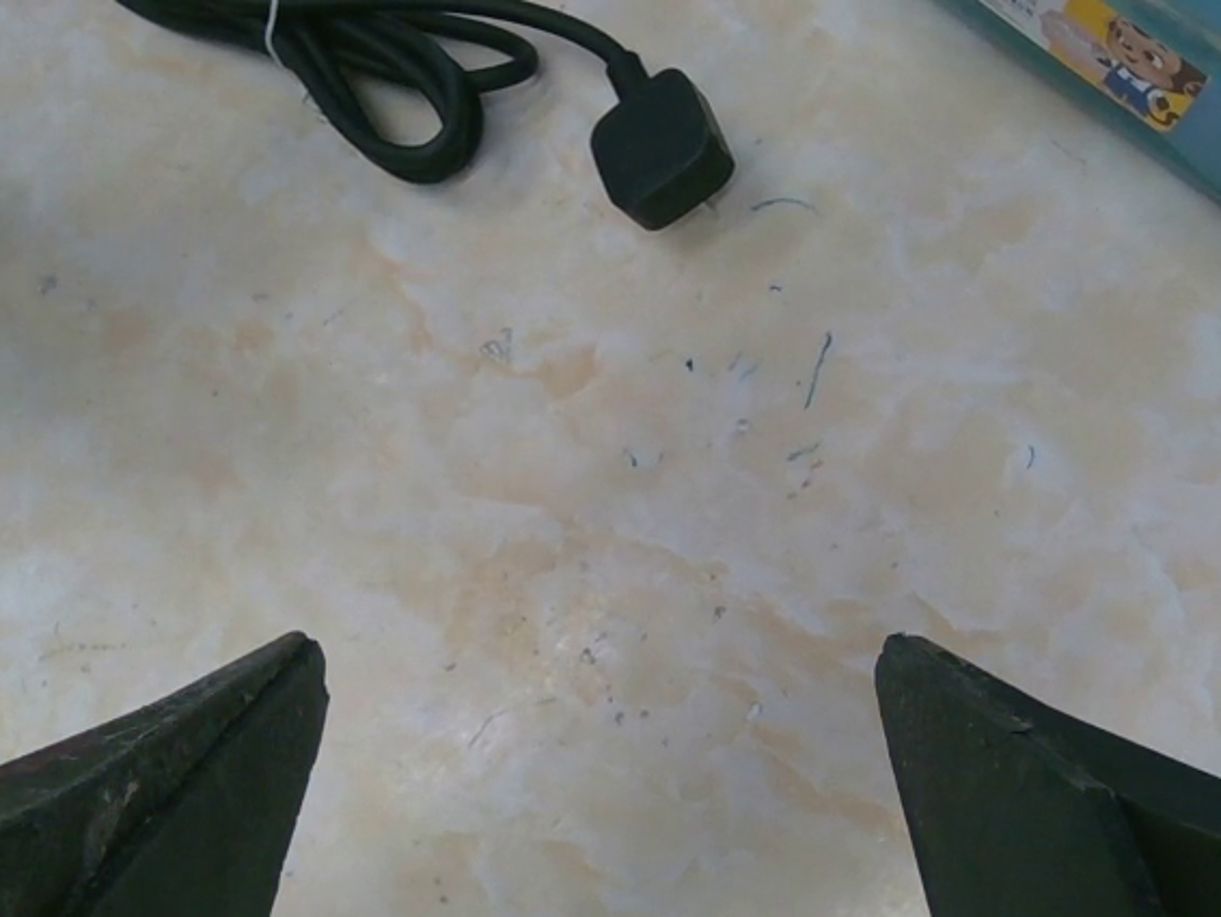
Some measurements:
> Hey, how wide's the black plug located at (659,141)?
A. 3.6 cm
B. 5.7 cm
A
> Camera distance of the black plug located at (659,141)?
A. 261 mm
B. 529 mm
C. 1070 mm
A
